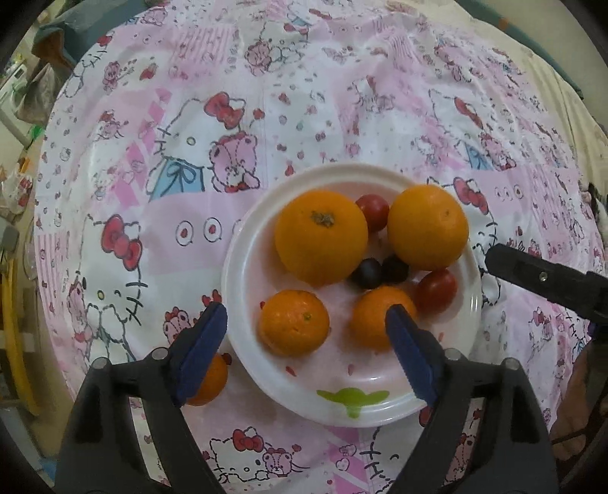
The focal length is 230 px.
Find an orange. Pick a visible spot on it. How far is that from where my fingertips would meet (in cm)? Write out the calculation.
Where the fingertips would meet: pixel (304, 305), depth: about 13.1 cm
Orange: pixel (322, 228), depth: about 13.3 cm
Forward = object depth - fingertip depth = 13.3 - 13.1 = 0.2 cm
Right of the fingertips: about 1.0 cm
Down from the fingertips: about -4.3 cm
Total distance = sqrt(forward^2 + right^2 + down^2) = sqrt(0.2^2 + 1.0^2 + (-4.3)^2) = 4.4 cm
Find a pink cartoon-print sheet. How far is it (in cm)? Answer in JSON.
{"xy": [197, 105], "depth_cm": 19.9}
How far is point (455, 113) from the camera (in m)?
0.235
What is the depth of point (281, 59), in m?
0.237
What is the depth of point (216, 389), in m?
0.121
